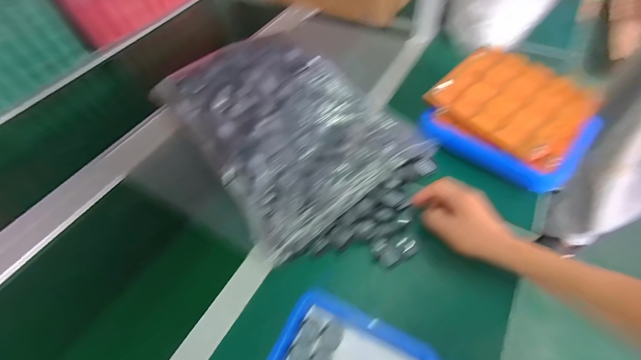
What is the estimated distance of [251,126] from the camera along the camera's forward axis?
0.48 metres

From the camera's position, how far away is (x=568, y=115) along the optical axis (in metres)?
0.41

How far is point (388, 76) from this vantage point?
74.1 centimetres

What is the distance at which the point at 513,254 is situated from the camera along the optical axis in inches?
13.56

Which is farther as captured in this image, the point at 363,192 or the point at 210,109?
the point at 210,109

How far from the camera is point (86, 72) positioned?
0.79 m

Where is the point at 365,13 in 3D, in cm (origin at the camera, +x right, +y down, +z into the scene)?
(11.5, -43.0, 75.0)

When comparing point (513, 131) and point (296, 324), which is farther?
point (513, 131)

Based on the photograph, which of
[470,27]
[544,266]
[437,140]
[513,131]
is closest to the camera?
[544,266]

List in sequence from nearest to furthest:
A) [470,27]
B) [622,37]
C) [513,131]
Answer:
[513,131] < [470,27] < [622,37]

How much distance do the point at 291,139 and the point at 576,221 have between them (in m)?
0.98

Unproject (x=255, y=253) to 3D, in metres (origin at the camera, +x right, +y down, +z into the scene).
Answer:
(-0.092, 0.104, 0.411)

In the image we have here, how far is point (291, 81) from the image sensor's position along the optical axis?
528 millimetres

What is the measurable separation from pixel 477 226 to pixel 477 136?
161 mm

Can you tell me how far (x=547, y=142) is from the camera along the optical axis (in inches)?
15.85

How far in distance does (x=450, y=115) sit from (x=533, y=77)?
13.3cm

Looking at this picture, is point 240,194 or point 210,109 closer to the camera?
point 240,194

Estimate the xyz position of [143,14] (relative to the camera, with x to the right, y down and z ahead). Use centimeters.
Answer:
(-51.5, -47.9, 84.5)

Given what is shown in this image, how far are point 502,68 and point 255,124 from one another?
1.315ft

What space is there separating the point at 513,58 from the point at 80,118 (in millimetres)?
1055

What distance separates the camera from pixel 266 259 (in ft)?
1.34

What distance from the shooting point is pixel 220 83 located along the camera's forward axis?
1.664 ft

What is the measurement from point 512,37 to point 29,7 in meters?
1.06
